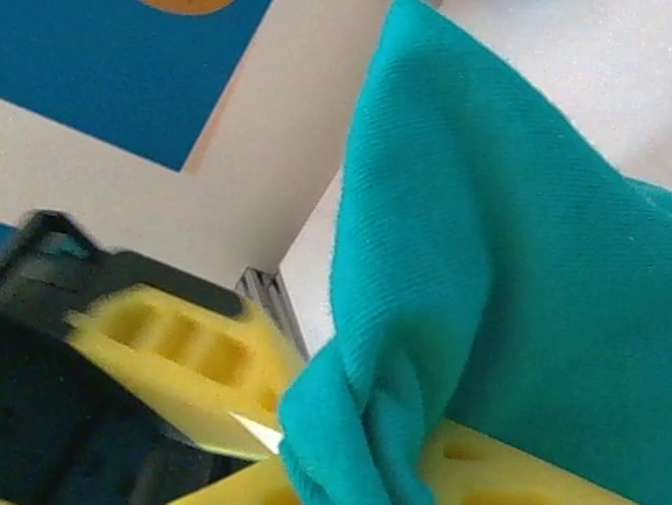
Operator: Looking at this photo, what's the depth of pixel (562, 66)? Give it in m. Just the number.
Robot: 0.438
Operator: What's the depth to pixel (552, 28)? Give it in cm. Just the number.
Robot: 46.1
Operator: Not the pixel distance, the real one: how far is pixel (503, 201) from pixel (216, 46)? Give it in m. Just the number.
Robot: 0.618
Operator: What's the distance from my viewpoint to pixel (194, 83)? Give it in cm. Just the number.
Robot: 66.5
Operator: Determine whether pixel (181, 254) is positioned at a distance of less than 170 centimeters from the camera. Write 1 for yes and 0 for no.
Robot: 1
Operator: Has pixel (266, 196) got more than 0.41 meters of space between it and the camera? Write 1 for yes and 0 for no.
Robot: 1
